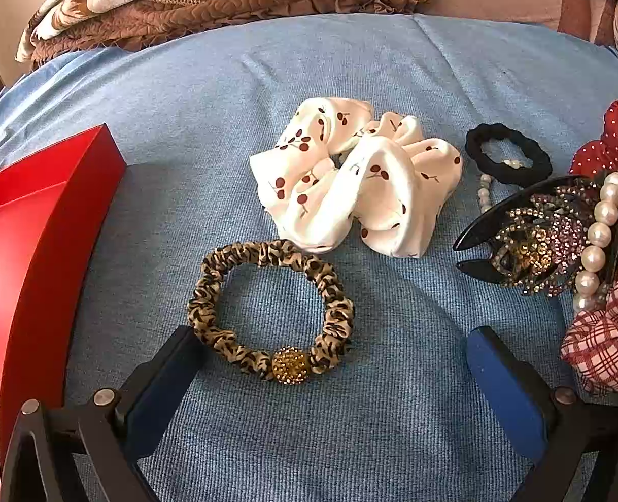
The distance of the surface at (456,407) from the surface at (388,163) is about 87 mm.
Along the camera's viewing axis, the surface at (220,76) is 233 mm out.
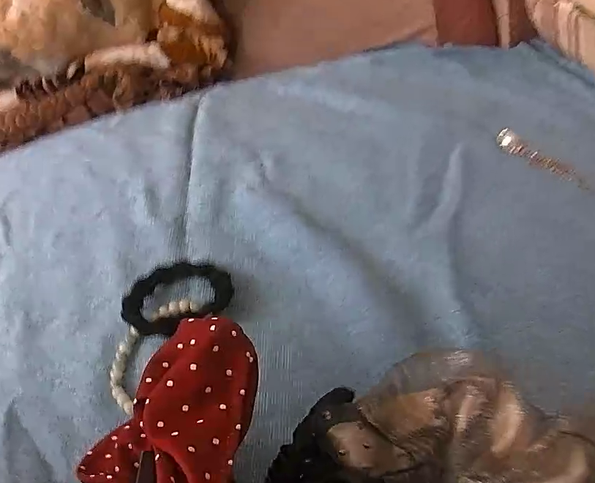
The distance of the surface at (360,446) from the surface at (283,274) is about 123 mm.
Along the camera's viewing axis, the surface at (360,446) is 121 mm out.
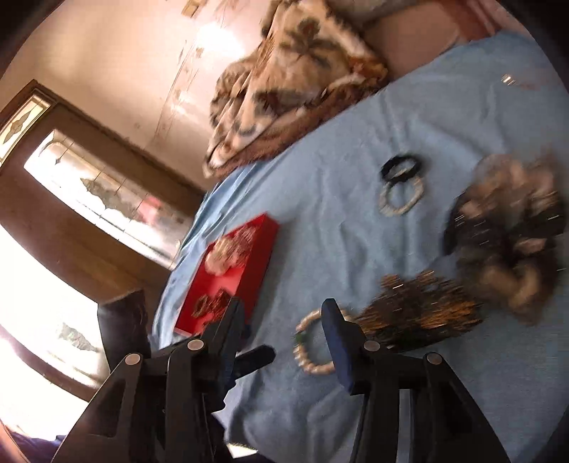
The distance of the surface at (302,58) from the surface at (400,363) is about 570 mm.
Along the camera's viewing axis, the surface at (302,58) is 369 mm out.
